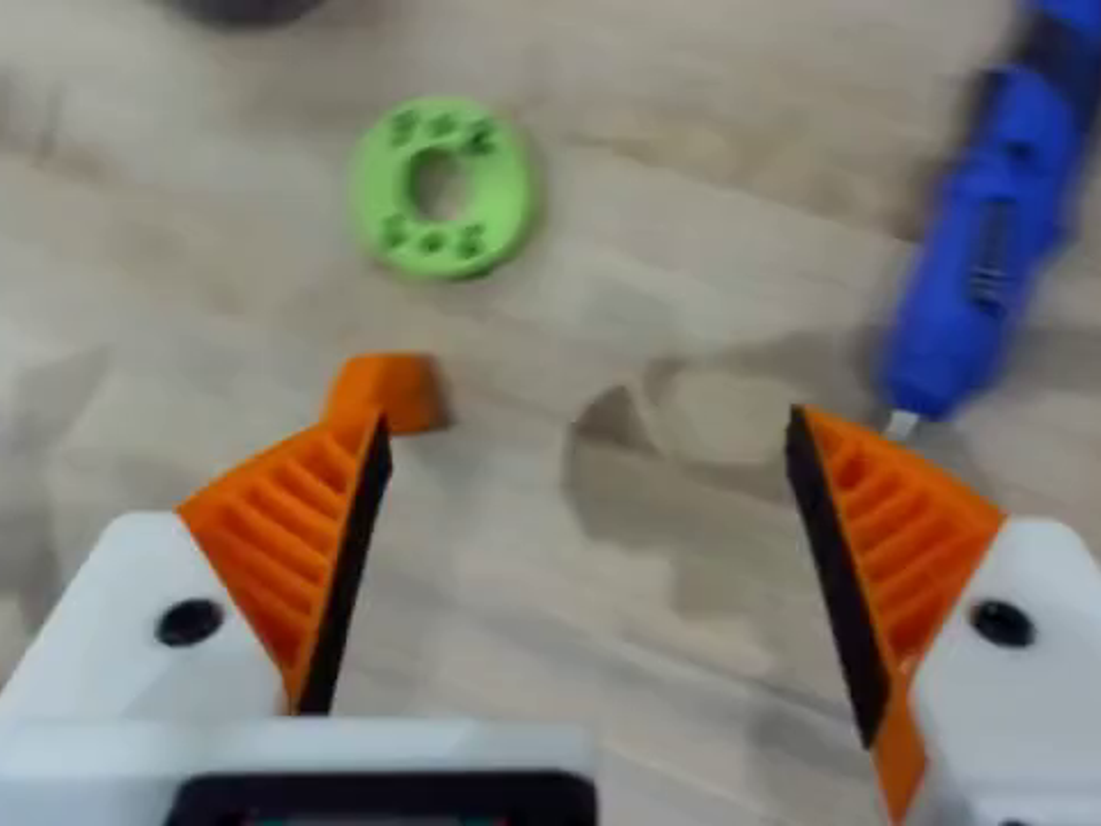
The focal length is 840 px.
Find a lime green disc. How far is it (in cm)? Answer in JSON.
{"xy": [455, 248], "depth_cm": 40.1}
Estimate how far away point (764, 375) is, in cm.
40.4
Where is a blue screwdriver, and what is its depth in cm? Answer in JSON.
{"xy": [1005, 196], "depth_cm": 34.8}
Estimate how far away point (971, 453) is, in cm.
39.2
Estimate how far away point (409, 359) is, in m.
0.397
